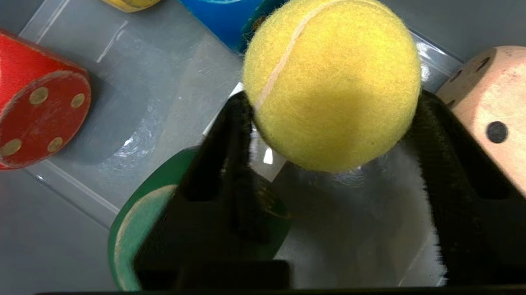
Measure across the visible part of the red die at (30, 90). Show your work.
Physical size ~ 5.0 cm
Opposite edges: (30, 43), (30, 164)
Size in pixels = 164 - 43 = 121 px
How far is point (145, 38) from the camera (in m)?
0.166
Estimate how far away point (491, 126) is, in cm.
11.3
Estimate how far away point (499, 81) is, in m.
0.114
